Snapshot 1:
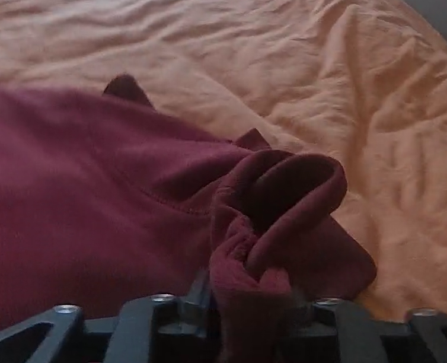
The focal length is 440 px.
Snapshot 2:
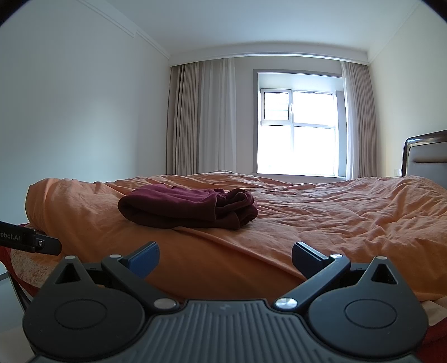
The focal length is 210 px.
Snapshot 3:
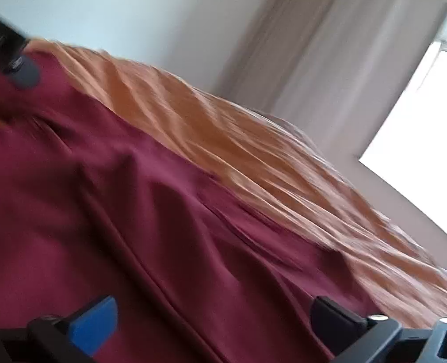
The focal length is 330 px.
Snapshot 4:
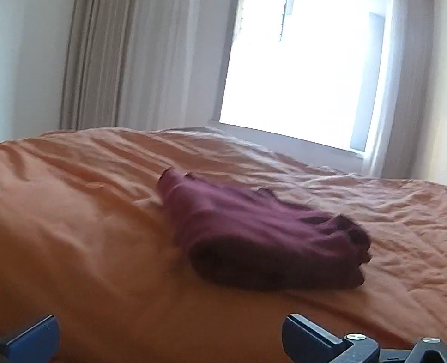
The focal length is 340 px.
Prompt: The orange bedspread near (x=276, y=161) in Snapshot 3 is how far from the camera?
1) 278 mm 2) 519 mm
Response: 2)

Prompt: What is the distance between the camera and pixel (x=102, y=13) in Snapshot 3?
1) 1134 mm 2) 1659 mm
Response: 2)

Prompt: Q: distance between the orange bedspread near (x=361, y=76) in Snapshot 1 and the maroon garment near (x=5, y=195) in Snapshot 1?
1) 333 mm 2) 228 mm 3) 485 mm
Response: 3)

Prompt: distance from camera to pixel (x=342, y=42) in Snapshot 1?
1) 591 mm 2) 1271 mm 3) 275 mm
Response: 1)

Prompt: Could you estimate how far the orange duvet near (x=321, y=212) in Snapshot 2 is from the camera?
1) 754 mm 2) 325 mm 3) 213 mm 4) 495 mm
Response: 4)

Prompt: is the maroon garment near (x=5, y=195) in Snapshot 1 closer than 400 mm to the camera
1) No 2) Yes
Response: 2)

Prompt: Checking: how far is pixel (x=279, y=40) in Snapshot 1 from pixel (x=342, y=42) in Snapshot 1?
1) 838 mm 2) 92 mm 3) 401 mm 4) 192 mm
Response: 2)

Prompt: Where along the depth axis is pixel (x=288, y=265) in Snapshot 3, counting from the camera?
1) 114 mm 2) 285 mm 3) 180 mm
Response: 2)

